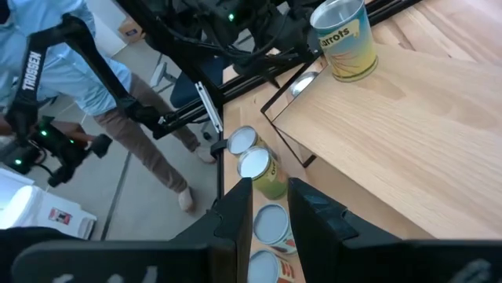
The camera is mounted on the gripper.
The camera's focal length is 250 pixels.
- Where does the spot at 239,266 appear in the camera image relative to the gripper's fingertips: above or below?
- below
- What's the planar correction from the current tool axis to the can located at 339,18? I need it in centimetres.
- 11.0cm right, 9.4cm up
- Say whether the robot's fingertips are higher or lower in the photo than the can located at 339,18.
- lower
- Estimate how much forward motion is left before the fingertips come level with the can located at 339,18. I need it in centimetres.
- 27.8cm
